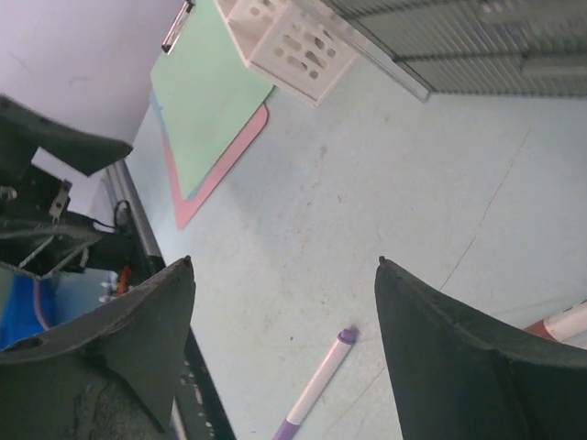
1. from the fingertips, is the purple marker under 30 cm away
(yes/no)
yes
